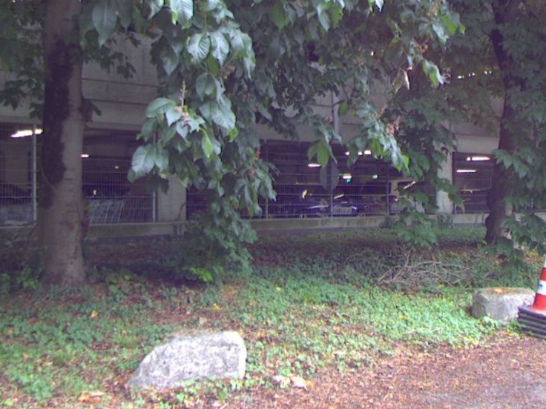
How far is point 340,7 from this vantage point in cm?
375

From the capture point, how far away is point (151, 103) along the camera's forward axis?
142 inches

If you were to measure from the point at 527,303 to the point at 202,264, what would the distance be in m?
3.32

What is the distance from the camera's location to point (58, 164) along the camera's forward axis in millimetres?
7031

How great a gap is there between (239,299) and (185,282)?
82 centimetres

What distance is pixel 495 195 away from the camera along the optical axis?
1228 cm

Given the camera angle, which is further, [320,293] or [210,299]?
[320,293]

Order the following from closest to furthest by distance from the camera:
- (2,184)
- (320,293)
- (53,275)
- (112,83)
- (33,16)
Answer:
(33,16) < (53,275) < (320,293) < (2,184) < (112,83)

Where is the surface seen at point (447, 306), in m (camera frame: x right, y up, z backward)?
(1.80, -1.01, -7.64)

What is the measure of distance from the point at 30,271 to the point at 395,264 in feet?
15.1

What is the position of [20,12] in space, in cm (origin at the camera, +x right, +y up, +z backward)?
(-149, 109, -429)

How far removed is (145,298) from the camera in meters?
6.96

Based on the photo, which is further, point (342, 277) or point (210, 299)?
point (342, 277)

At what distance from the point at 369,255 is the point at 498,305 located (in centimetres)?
388

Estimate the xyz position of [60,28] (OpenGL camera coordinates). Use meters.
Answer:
(-2.03, 1.62, -6.97)

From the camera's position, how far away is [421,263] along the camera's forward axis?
10.3 meters

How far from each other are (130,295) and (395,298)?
289 centimetres

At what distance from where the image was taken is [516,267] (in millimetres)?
9371

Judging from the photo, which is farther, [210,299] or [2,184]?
[2,184]

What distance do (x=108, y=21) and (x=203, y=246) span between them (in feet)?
15.0

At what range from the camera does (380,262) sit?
31.2 ft

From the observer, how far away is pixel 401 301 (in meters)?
7.83

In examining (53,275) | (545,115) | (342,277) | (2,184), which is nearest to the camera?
(53,275)
